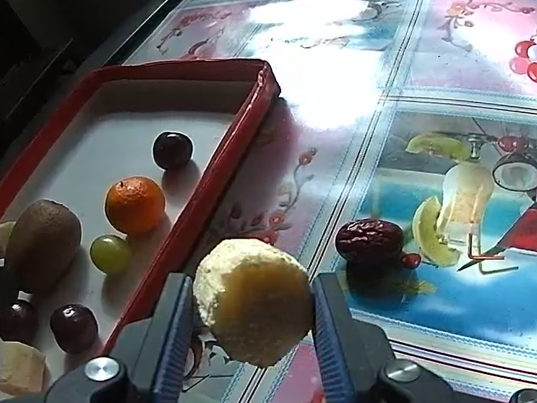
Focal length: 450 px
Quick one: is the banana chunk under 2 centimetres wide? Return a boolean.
false
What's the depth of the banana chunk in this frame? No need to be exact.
~11 centimetres
